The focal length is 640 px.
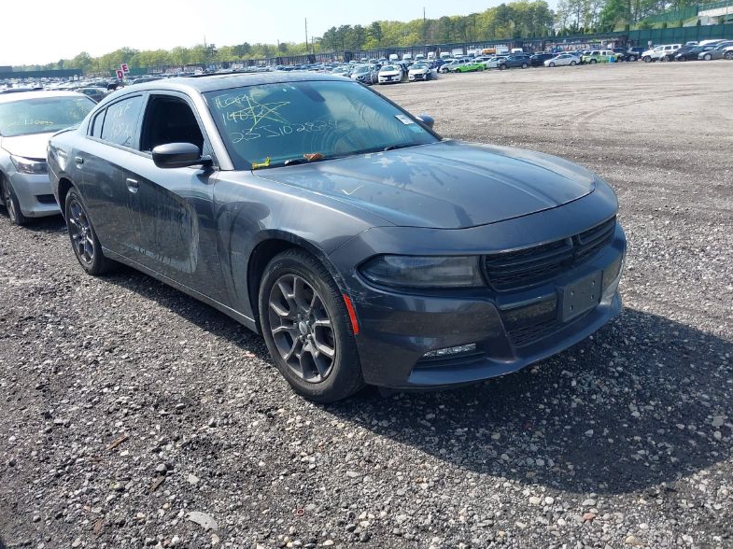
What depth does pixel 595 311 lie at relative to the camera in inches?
136

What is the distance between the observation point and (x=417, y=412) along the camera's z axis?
339 cm

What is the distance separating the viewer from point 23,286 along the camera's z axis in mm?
5904

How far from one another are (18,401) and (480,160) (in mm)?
3107

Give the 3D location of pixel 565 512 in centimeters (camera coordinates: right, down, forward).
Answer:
(81, 97, 259)

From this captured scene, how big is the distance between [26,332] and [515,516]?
3.90 meters

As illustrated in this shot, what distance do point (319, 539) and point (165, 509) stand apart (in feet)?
2.40

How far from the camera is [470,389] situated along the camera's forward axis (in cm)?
355

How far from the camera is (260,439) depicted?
324 cm

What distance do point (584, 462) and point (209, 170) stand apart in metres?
2.64

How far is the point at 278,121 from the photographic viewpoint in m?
4.13

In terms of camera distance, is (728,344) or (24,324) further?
(24,324)

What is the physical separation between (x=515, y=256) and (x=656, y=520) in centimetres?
123

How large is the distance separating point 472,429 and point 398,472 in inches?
19.3

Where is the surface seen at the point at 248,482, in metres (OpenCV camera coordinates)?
(-0.54, 0.95, 2.93)

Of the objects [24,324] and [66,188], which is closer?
[24,324]

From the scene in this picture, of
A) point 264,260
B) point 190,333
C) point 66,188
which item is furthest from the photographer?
point 66,188

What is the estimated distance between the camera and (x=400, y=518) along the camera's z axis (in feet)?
8.63

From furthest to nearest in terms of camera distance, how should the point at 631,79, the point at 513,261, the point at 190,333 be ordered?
the point at 631,79 > the point at 190,333 > the point at 513,261

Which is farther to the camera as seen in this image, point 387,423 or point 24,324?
point 24,324

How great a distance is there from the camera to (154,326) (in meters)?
4.76

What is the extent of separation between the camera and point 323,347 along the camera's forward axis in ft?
10.9

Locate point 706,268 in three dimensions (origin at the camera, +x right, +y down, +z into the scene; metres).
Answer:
(2.79, -0.05, 5.22)
